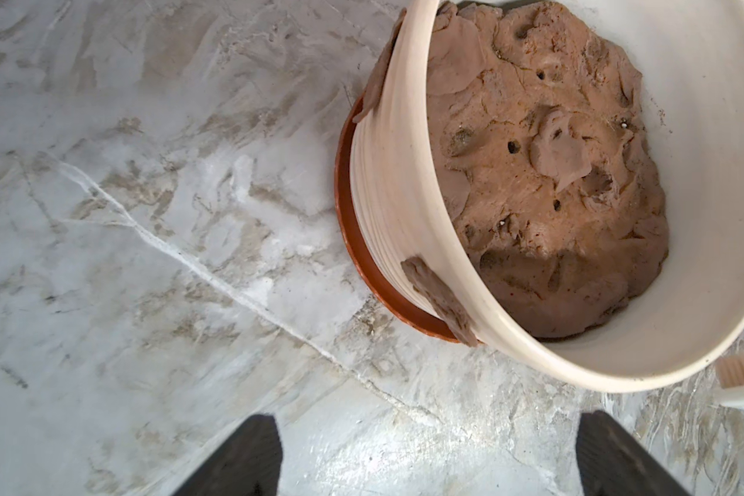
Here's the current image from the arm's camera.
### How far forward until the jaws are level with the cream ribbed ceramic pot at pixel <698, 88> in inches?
6.7 in

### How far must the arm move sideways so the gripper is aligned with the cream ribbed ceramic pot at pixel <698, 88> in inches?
right: 6.1 in

